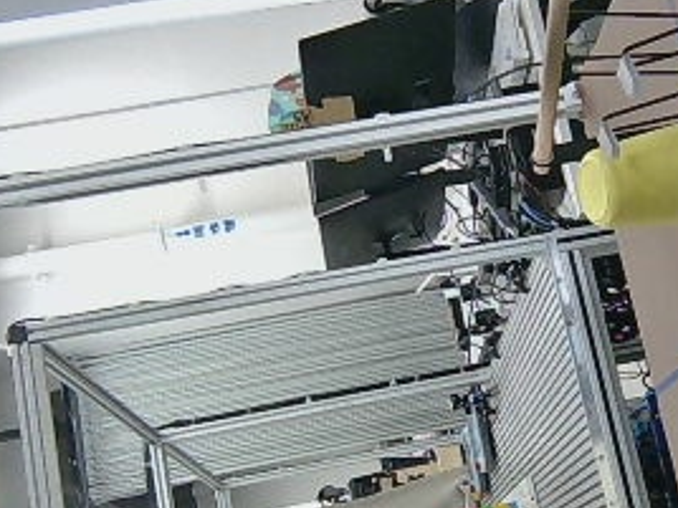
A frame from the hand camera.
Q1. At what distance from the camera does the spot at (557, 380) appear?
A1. Roughly 221 cm.

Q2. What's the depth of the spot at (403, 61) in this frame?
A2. It's about 236 cm away.

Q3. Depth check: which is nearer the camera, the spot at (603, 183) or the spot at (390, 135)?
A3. That's the spot at (603, 183).

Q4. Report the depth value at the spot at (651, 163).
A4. Looks like 82 cm.

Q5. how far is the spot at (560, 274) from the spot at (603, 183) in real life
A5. About 126 cm apart.

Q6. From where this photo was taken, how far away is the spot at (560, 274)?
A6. Maybe 206 cm.

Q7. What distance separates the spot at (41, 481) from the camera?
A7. Roughly 197 cm.

